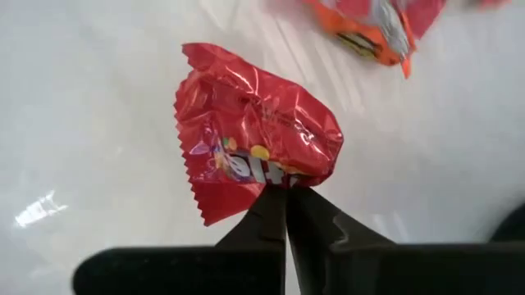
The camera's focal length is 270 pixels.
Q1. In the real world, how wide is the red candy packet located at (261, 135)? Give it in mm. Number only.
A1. 47

